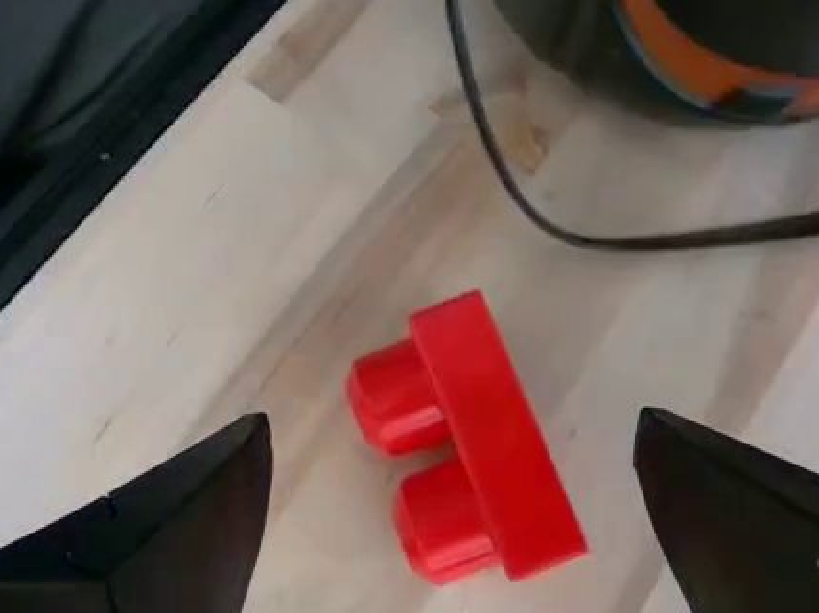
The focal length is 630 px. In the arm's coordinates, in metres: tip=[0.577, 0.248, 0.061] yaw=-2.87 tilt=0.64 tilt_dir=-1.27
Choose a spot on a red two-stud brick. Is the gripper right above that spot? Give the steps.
Red two-stud brick: pixel (470, 441)
Where the gripper would land: (460, 458)
Offset right in the picture ≈ 0.002 m
Offset up in the picture ≈ 0.005 m
Picture right, in the arm's axes = (cos(yaw), sin(yaw)) = (cos(-2.87), sin(-2.87)) = (-0.963, -0.268)
Picture up, in the arm's axes = (-sin(yaw), cos(yaw)) = (0.268, -0.963)
Move = offset right * picture right + offset up * picture up = 0.002 * (-0.963, -0.268) + 0.005 * (0.268, -0.963) = (-0.001, -0.005) m
New position = tip + move = (0.577, 0.248) + (-0.001, -0.005) = (0.576, 0.243) m
Length of the move = sqrt((-0.001)^2 + (-0.005)^2) = 0.005 m
Lined up (within 0.02 m)? 0.005 < 0.02, so yes
